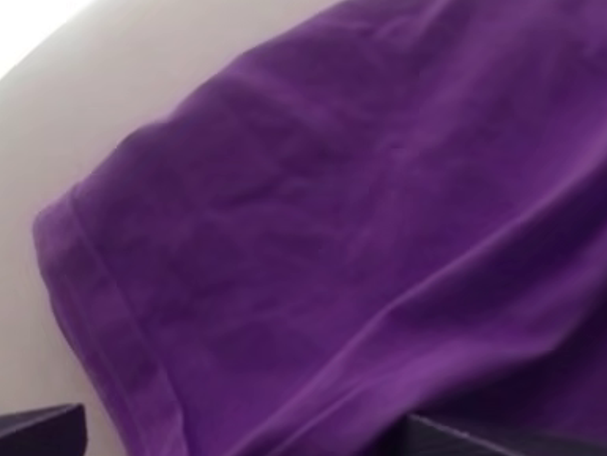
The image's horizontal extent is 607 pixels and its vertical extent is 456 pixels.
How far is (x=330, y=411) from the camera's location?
0.107 metres

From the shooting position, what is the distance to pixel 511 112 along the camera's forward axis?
14.5cm

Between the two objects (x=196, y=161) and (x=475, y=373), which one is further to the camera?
(x=196, y=161)

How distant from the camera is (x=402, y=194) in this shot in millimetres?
139

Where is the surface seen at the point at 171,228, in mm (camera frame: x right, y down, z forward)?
(-37, 0, 149)

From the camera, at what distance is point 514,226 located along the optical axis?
0.399 feet

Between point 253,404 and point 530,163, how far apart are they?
3.69 inches

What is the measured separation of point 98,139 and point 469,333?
0.512ft

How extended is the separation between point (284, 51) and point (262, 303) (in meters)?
0.079

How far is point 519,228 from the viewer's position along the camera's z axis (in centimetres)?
12.1

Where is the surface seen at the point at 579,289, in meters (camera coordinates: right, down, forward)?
(0.064, 0.013, 0.114)

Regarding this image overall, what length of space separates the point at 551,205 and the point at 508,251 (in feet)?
0.053

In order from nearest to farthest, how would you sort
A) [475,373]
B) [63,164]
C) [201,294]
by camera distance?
[475,373] < [201,294] < [63,164]

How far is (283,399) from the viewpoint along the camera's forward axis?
12.1cm

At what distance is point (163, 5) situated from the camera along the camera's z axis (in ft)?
0.752

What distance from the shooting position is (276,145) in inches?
6.07

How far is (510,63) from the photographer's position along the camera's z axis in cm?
15.3

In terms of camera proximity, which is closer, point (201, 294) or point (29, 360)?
point (201, 294)

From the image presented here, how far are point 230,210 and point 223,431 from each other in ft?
0.195

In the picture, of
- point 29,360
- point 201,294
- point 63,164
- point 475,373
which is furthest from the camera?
point 63,164

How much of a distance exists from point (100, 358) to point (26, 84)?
0.535ft

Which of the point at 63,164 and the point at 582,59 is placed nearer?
the point at 582,59

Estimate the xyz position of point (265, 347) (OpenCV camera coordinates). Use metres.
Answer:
(-0.009, 0.029, 0.129)
